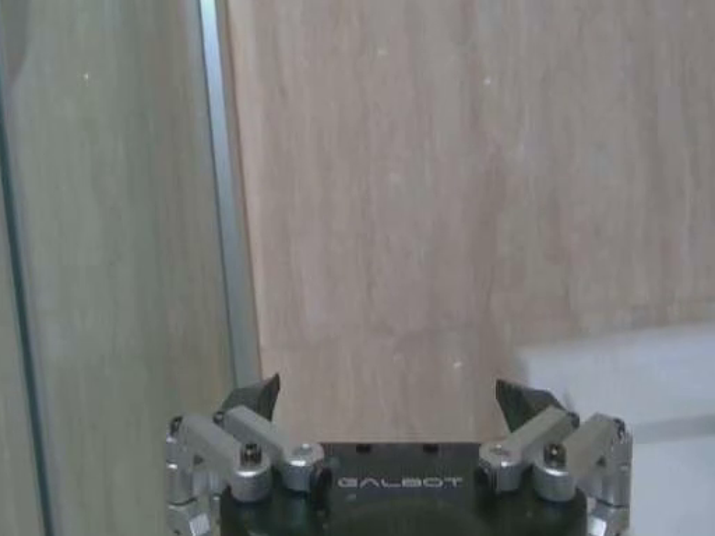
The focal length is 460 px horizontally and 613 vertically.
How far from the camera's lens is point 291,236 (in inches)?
28.16

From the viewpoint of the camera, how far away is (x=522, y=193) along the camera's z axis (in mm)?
674

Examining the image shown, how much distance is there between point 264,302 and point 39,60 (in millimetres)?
457

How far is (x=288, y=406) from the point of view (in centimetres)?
73.9

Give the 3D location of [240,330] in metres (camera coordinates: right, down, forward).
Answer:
(-0.176, 0.070, 0.702)

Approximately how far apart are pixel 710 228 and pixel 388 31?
52.6cm

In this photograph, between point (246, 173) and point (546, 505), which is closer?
point (546, 505)

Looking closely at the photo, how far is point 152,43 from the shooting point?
2.333 feet

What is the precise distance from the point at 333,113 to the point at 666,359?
19.46 inches

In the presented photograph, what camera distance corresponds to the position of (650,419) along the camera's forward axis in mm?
404

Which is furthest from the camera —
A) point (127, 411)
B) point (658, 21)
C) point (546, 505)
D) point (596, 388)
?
point (127, 411)

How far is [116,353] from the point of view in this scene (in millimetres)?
731

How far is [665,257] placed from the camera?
666mm

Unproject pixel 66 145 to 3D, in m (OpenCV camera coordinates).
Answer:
(-0.464, -0.147, 0.738)

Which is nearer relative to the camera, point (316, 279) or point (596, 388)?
point (596, 388)

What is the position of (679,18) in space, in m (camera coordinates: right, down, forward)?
(0.464, -0.269, 0.630)

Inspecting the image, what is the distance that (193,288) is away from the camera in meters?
0.71

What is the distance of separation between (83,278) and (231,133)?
0.984 feet

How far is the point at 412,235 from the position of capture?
69.5cm

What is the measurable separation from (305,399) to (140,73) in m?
0.46

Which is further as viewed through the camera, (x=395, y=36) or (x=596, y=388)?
(x=395, y=36)

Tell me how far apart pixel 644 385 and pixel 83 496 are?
769 millimetres

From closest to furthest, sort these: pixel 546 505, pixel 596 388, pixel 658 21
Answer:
pixel 546 505
pixel 596 388
pixel 658 21
